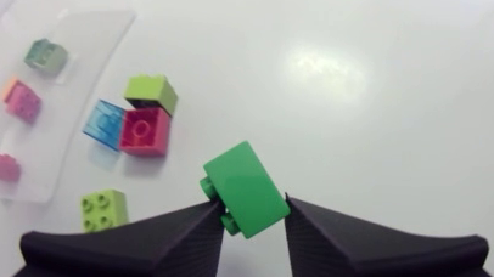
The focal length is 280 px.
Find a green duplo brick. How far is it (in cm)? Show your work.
Pixel: (245, 186)
Opposite edges: (219, 154), (264, 229)
Size in the image = √((264 − 219)² + (229 − 154)²) = 87 px
Physical size ≈ 3.0 cm
Depth = focal length × physical size / size in the image = 280 × 3.0 / 87 = 9.7 cm
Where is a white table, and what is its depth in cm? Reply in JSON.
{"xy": [364, 78], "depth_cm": 21.3}
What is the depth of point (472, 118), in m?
0.188
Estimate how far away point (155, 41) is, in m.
0.251
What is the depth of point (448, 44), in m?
0.219
